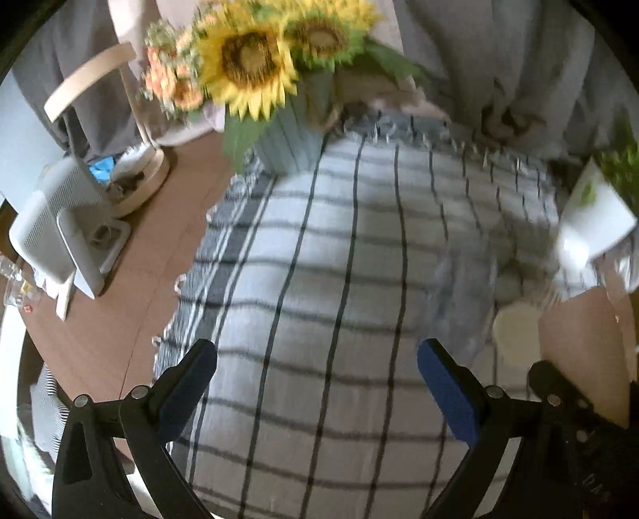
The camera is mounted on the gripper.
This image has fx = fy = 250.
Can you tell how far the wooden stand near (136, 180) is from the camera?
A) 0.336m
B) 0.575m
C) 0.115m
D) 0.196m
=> A) 0.336m
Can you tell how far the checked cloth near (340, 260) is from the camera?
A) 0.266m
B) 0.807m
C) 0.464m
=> A) 0.266m
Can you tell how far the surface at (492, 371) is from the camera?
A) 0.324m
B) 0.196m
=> B) 0.196m
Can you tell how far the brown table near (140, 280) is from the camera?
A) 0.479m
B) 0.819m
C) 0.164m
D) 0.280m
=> D) 0.280m
